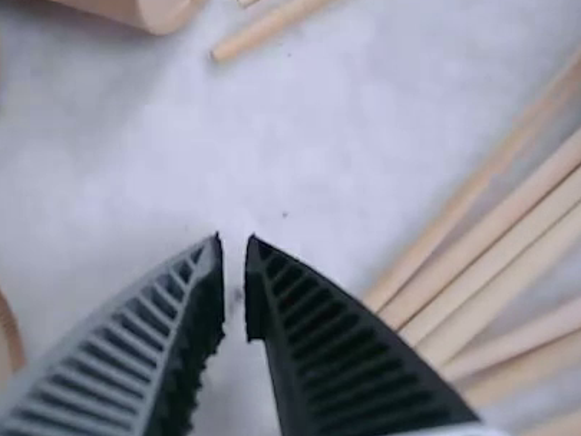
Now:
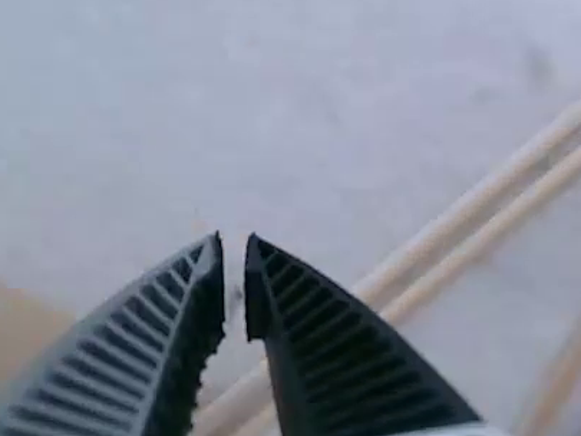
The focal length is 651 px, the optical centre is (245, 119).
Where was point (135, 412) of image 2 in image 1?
on the gripper
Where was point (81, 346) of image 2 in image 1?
on the gripper
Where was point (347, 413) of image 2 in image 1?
on the gripper
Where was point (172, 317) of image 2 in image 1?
on the gripper
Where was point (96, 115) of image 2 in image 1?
out of view
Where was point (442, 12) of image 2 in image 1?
out of view
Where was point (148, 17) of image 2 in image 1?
out of view
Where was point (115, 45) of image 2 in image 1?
out of view
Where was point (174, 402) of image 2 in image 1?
on the gripper
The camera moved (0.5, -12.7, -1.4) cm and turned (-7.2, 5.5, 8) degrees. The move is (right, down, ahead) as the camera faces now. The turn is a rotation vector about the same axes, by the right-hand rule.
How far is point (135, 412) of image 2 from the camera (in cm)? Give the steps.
Same point in image 1: it moves with the camera, so can't triangulate
Depth by eye ≈ 8.6 cm
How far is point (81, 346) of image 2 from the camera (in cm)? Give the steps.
Same point in image 1: it moves with the camera, so can't triangulate
Depth by eye ≈ 9.8 cm
